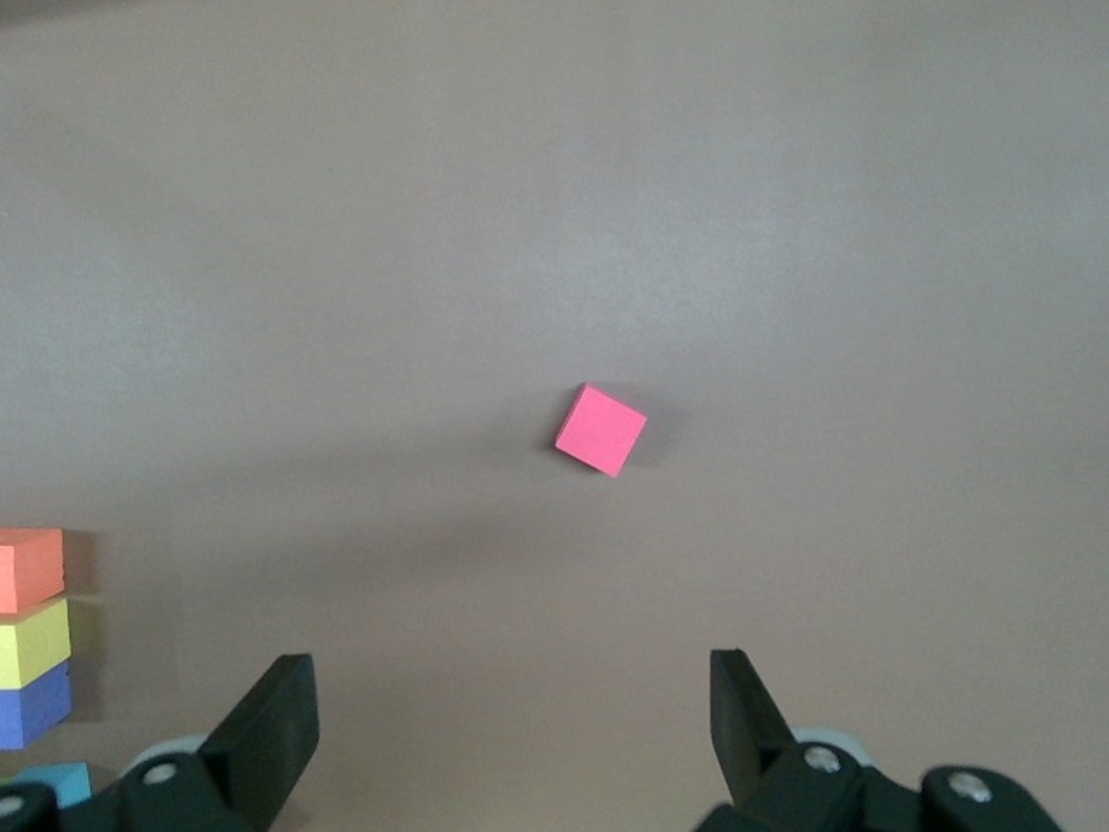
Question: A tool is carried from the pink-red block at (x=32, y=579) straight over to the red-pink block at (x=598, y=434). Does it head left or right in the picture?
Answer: Right.

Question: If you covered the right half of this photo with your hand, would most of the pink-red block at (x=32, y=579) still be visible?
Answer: Yes.

